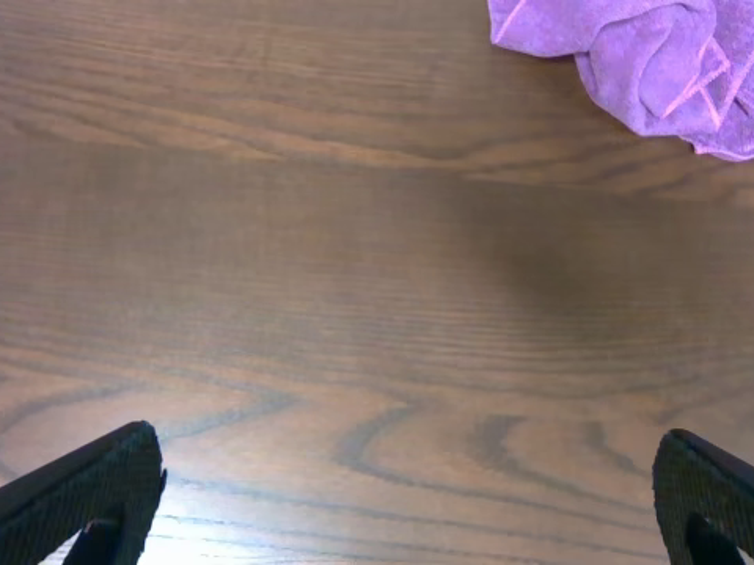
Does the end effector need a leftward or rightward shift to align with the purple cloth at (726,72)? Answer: right
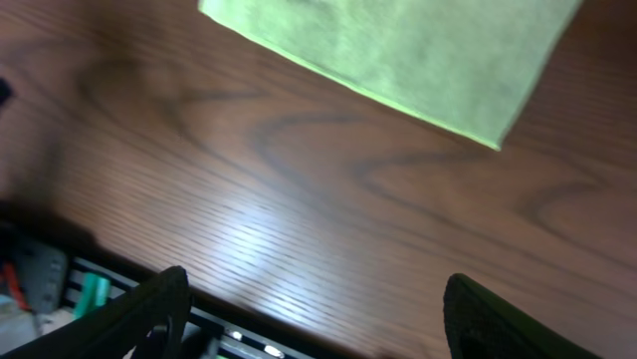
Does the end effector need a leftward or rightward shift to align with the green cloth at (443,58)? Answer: right
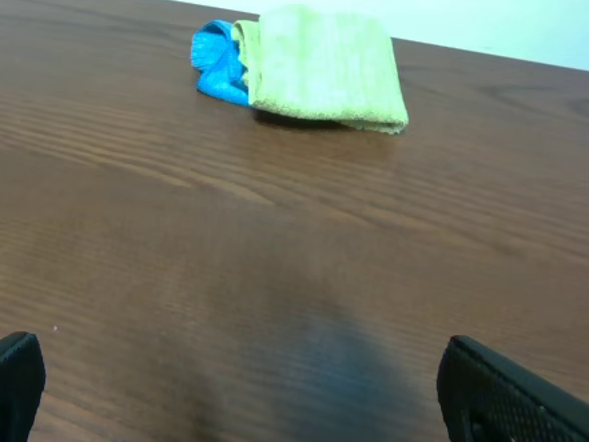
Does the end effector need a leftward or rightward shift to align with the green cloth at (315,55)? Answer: right
